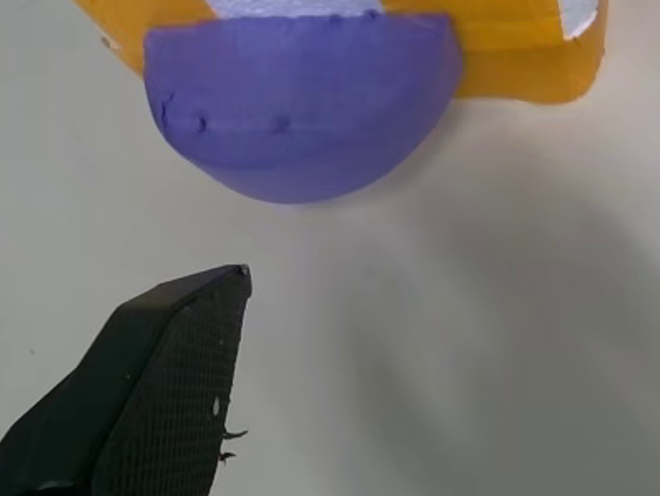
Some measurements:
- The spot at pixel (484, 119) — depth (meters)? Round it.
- Roughly 0.19 m from the viewpoint.
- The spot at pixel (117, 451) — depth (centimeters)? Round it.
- About 6 cm.
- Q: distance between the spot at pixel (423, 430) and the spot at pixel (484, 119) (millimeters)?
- Best guess: 90 mm.
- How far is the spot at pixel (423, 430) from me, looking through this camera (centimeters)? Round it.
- Its depth is about 17 cm.
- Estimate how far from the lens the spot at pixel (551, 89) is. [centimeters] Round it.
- 18 cm, roughly.
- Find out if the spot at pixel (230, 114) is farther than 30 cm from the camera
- No
